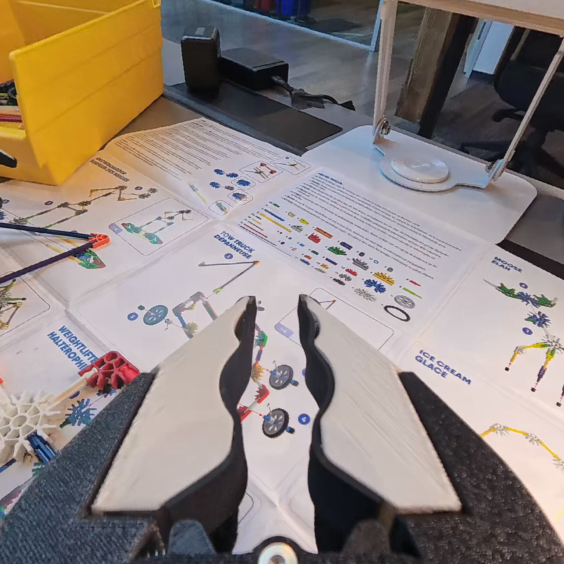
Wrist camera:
### Is the surface at <563, 173> or the surface at <386, 146> the nearer one? Tell me briefly.
The surface at <386, 146> is closer to the camera.

### Is the surface at <438, 29> or the surface at <429, 324> the nearer one? Tell me briefly.
The surface at <429, 324> is closer to the camera.

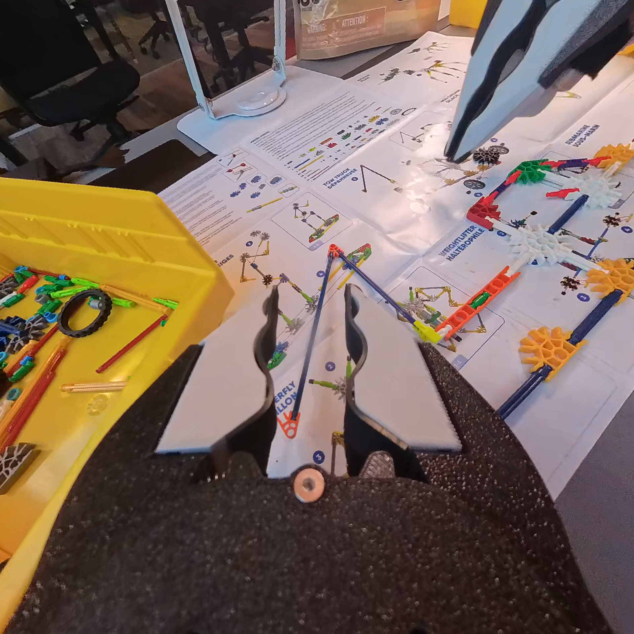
### Is the surface at <92, 28> or the surface at <608, 138> the nearer one? Tell me briefly.
The surface at <608, 138> is closer to the camera.

### Is the surface at <323, 307> or the surface at <58, 96> the nearer one? Tell me briefly.
The surface at <323, 307> is closer to the camera.

